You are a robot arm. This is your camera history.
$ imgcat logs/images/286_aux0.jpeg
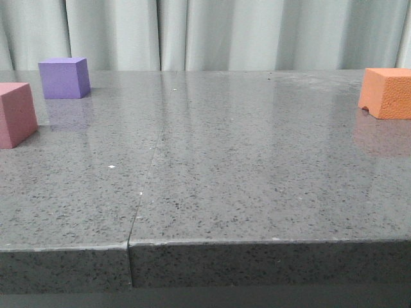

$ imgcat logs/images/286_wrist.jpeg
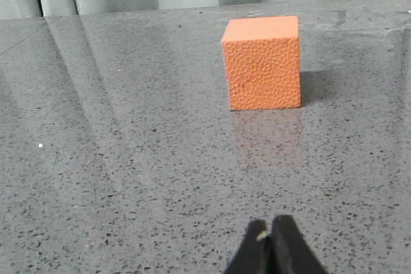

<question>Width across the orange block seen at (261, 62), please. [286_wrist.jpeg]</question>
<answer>It measures about 5.9 centimeters.</answer>
